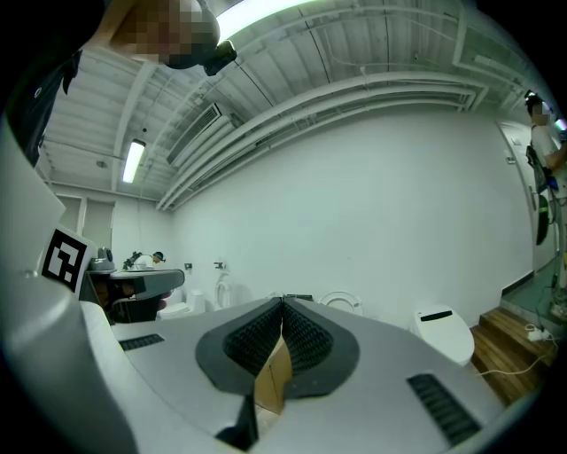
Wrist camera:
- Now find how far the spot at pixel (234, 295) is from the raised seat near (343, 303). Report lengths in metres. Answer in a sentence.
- Measured in 3D, the distance from the raised seat near (343, 303) to the spot at pixel (234, 295) is 1.42 meters.
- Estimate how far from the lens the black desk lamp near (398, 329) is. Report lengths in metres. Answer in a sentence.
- The camera can't see the black desk lamp from here.
